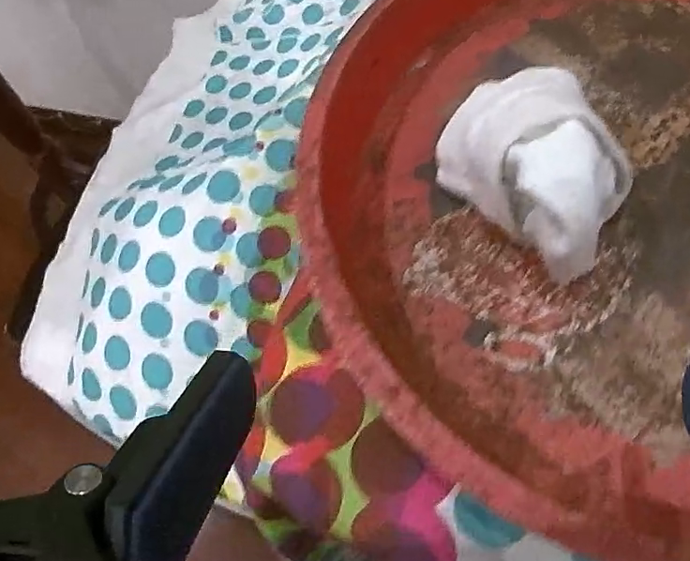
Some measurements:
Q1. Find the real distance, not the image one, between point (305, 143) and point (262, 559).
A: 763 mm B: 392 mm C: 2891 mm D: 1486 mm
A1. A

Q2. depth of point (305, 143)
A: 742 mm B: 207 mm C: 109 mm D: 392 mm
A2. B

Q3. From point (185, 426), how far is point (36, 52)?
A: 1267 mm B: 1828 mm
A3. A

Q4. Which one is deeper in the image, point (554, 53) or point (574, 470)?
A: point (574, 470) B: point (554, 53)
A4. B

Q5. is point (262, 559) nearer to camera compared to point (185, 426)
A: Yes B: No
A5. B

